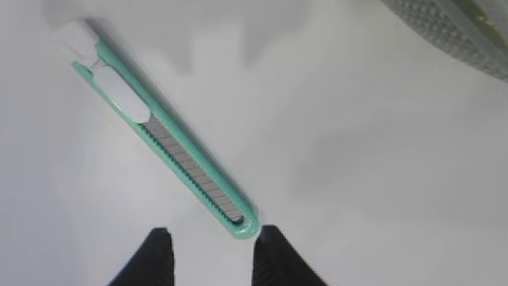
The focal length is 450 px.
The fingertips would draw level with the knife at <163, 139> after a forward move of 3.1 in.
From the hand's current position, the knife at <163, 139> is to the left.
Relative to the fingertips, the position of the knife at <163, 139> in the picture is higher.
